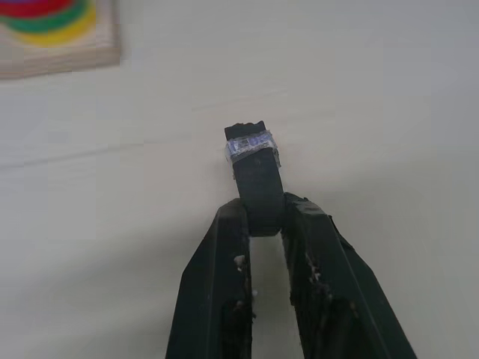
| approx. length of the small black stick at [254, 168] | 1.6 inches |
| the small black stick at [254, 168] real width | 0.6 inches |
